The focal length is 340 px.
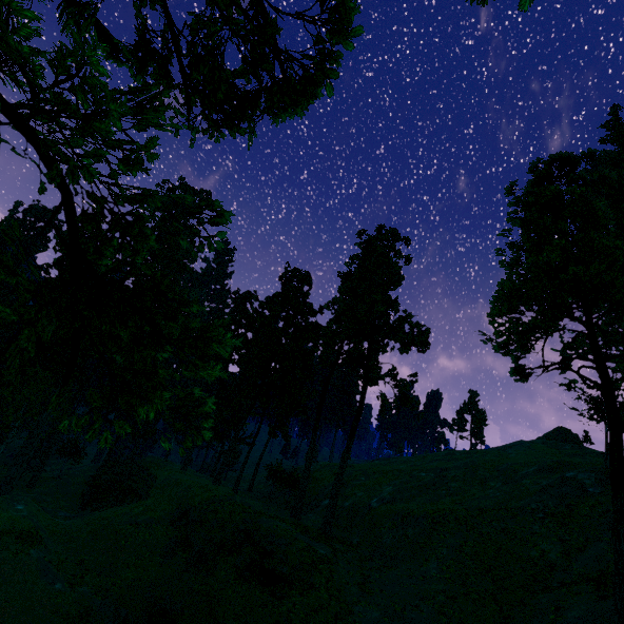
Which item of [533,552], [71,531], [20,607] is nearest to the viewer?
[20,607]

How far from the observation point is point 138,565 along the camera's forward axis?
1086 inches

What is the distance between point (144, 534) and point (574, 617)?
102 feet

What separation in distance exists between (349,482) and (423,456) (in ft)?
72.1

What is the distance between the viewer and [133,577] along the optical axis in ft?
87.8

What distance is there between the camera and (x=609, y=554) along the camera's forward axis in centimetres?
2181

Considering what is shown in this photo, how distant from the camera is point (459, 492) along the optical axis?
126 feet

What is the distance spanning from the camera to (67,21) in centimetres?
507

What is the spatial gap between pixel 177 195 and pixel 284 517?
38221 millimetres

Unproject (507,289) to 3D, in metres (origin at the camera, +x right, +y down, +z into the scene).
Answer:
(8.92, -1.04, 15.37)

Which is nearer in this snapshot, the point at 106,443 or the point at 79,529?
the point at 106,443

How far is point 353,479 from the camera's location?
47.1 m

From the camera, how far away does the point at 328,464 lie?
59.9 meters

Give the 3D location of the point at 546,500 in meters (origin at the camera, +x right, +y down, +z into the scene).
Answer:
(21.17, 16.96, 30.66)

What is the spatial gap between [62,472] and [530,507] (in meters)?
75.2

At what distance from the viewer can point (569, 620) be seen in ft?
53.2

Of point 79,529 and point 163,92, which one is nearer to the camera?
point 163,92

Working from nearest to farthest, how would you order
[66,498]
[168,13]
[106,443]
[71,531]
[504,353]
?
[106,443] < [168,13] < [504,353] < [71,531] < [66,498]

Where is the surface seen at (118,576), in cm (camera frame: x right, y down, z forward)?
(-1518, 2071, 2676)

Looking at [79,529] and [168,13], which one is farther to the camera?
[79,529]

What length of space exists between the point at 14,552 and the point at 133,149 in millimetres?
34628

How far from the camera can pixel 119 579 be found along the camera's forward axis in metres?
26.5

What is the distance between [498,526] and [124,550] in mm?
31468
